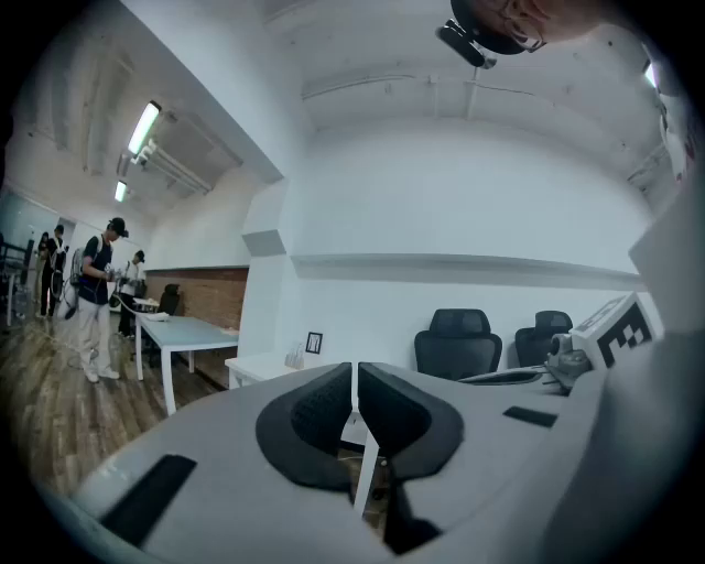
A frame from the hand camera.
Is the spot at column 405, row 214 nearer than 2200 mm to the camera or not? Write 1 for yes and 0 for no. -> 1
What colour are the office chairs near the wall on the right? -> The office chairs are black.
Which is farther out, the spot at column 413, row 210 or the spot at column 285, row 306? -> For the spot at column 413, row 210 versus the spot at column 285, row 306, the deeper object is the spot at column 285, row 306.
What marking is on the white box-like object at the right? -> A black-and-white square marker pattern
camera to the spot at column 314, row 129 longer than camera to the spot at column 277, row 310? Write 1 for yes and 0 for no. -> 1
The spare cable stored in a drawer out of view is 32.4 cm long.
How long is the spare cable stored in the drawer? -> 32.4 cm
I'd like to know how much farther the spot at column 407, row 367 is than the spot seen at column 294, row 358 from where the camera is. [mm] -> Seen from the camera, the spot at column 407, row 367 lies further off than the spot seen at column 294, row 358 by about 176 mm.
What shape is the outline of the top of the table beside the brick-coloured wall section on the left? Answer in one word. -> Rectangular
